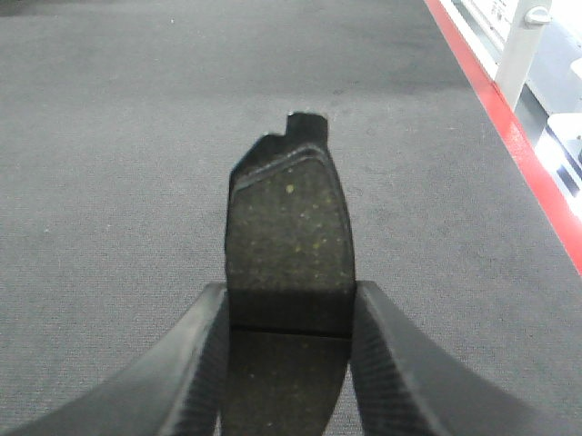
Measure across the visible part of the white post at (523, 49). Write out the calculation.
Actual size ≈ 3.7 cm
Opposite edges: (506, 43), (534, 54)
Size in the image = √((534 − 506)² + (54 − 43)²) = 30 px
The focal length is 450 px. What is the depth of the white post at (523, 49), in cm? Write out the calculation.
Distance = focal length × actual size / size in the image = 450 × 3.7 / 30 = 55.5 cm
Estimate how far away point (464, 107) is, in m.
0.566
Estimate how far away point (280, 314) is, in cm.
11.8
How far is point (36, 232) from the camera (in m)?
0.412
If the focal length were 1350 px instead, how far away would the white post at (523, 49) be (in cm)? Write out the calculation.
Distance = focal length × actual size / size in the image = 1350 × 3.7 / 30 = 166.5 cm
